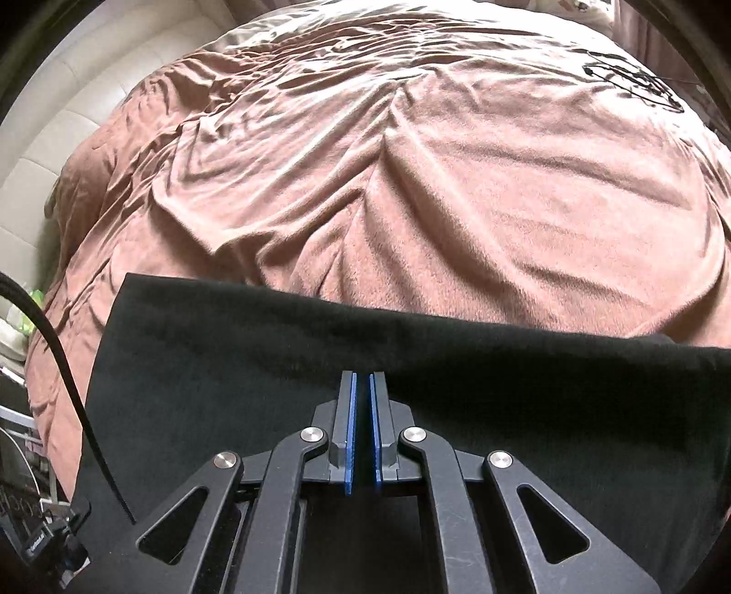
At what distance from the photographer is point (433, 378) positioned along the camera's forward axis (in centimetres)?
11.7

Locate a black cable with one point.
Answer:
[59,356]

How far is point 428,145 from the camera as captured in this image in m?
0.17

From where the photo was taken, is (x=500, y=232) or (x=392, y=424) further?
(x=500, y=232)

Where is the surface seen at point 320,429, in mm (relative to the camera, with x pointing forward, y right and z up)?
(80, -13, -36)

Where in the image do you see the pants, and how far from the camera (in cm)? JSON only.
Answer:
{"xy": [228, 365], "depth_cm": 14.9}

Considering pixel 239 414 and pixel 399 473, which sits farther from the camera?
pixel 239 414

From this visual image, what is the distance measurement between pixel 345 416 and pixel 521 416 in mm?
78

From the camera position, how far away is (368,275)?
0.15 m

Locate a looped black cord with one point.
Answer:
(635, 82)

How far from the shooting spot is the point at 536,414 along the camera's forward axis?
0.10 meters

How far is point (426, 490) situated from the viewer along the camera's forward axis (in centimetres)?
6.1

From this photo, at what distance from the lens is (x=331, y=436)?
0.265 ft

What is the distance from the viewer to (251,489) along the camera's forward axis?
64 mm

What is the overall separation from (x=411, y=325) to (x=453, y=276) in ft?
0.13

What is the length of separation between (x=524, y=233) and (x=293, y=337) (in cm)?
13.5

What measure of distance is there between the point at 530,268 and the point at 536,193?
5.8cm

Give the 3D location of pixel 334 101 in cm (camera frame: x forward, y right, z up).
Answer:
(22.3, -2.7, 19.7)

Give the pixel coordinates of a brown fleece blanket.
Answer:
(456, 205)

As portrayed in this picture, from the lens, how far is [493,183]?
0.15m

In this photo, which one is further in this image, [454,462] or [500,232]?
[500,232]

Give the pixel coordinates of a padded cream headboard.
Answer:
[55, 150]
